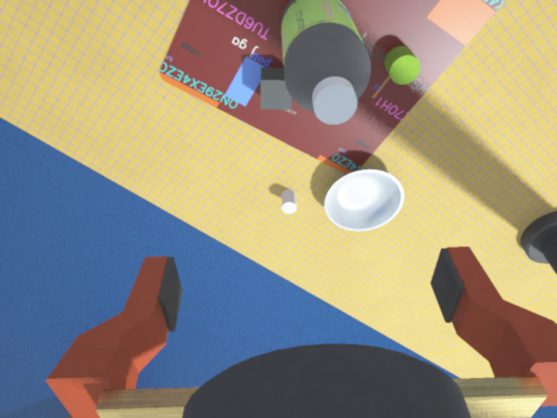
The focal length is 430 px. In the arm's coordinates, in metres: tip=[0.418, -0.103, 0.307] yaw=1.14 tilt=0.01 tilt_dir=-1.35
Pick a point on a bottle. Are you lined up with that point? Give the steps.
Bottle: pixel (324, 58)
Spot straight below the gripper: (283, 6)
Gap right in the image ≈ 0.025 m
Gap up in the image ≈ 0.001 m
Image right, in the arm's axes = (cos(yaw), sin(yaw)) = (cos(1.14), sin(1.14)) = (0.418, 0.909)
Image up, in the arm's axes = (-sin(yaw), cos(yaw)) = (-0.909, 0.418)
Move = gap right × image right + gap up × image up = 0.025 × (0.418, 0.909) + 0.001 × (-0.909, 0.418) = (0.010, 0.023) m
Target = tip + move = (0.418, -0.103) + (0.010, 0.023) = (0.428, -0.080) m
Length of the move = √(0.010² + 0.023²) = 0.025 m
Lined up (within 0.02 m)? 0.025 ≥ 0.02, so no
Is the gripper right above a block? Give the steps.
Block: pixel (274, 90)
Spot straight below the gripper: (283, 6)
Gap right in the image ≈ -0.011 m
Gap up in the image ≈ -0.071 m
Image right, in the arm's axes = (cos(yaw), sin(yaw)) = (cos(1.14), sin(1.14)) = (0.418, 0.909)
Image up, in the arm's axes = (-sin(yaw), cos(yaw)) = (-0.909, 0.418)
Move = gap right × image right + gap up × image up = -0.011 × (0.418, 0.909) + (-0.071) × (-0.909, 0.418) = (0.060, -0.040) m
Target = tip + move = (0.418, -0.103) + (0.060, -0.040) = (0.478, -0.143) m
Length of the move = √(0.060² + (-0.040)²) = 0.072 m
Lined up (within 0.02 m)? 0.072 ≥ 0.02, so no
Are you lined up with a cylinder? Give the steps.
Cylinder: pixel (402, 65)
Spot straight below the gripper: (283, 6)
Gap right in the image ≈ 0.117 m
Gap up in the image ≈ -0.052 m
Image right, in the arm's axes = (cos(yaw), sin(yaw)) = (cos(1.14), sin(1.14)) = (0.418, 0.909)
Image up, in the arm's axes = (-sin(yaw), cos(yaw)) = (-0.909, 0.418)
Move = gap right × image right + gap up × image up = 0.117 × (0.418, 0.909) + (-0.052) × (-0.909, 0.418) = (0.096, 0.085) m
Target = tip + move = (0.418, -0.103) + (0.096, 0.085) = (0.514, -0.018) m
Length of the move = √(0.096² + 0.085²) = 0.128 m
Lined up (within 0.02 m)? 0.128 ≥ 0.02, so no
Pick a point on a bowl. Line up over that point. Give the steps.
Bowl: pixel (364, 199)
Spot straight below the gripper: (283, 6)
Gap right in the image ≈ 0.102 m
Gap up in the image ≈ -0.241 m
Image right, in the arm's axes = (cos(yaw), sin(yaw)) = (cos(1.14), sin(1.14)) = (0.418, 0.909)
Image up, in the arm's axes = (-sin(yaw), cos(yaw)) = (-0.909, 0.418)
Move = gap right × image right + gap up × image up = 0.102 × (0.418, 0.909) + (-0.241) × (-0.909, 0.418) = (0.262, -0.008) m
Target = tip + move = (0.418, -0.103) + (0.262, -0.008) = (0.680, -0.111) m
Length of the move = √(0.262² + (-0.008)²) = 0.262 m
Lined up already (within 0.02 m)? 0.262 ≥ 0.02, so no
